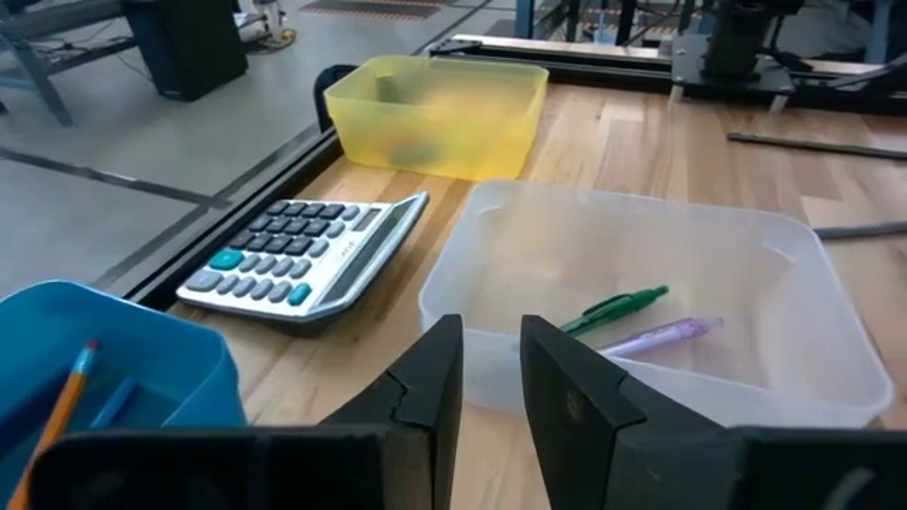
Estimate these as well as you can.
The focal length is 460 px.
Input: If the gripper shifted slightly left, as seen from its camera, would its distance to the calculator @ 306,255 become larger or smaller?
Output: Smaller
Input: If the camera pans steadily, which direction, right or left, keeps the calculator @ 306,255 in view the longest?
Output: Left
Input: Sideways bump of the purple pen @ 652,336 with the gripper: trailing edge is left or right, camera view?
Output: Left
